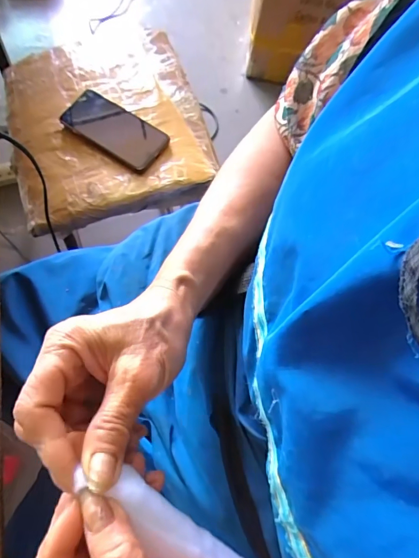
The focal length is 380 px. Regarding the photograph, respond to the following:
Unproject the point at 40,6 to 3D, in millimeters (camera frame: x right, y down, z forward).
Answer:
(-630, -1005, 1416)

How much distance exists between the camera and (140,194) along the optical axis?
582 mm

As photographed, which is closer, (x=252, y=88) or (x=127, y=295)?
(x=127, y=295)

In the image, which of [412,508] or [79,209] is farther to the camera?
[79,209]

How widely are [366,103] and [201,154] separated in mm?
460

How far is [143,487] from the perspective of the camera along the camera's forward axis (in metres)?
0.183

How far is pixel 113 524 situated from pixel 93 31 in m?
1.633

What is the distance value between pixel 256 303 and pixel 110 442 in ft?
0.363

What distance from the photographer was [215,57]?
141.4 centimetres

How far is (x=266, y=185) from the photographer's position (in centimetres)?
29.6

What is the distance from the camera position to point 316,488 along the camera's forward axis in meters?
0.158

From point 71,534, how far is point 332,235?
17.7cm

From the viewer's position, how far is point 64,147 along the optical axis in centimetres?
60.4

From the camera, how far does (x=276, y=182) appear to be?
297mm

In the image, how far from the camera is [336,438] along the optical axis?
154 mm

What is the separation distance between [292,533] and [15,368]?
0.875 ft

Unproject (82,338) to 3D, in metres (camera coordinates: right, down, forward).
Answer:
(-0.065, 0.031, 0.189)

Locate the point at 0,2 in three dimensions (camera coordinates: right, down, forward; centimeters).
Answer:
(-76.5, -100.1, 137.9)

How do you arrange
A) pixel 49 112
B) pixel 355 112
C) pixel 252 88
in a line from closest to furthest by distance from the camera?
1. pixel 355 112
2. pixel 49 112
3. pixel 252 88

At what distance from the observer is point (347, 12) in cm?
26.7

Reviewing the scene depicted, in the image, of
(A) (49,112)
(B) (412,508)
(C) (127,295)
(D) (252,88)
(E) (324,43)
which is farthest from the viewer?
(D) (252,88)

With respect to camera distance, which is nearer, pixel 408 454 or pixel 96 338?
pixel 408 454

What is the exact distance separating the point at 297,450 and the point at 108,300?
232mm
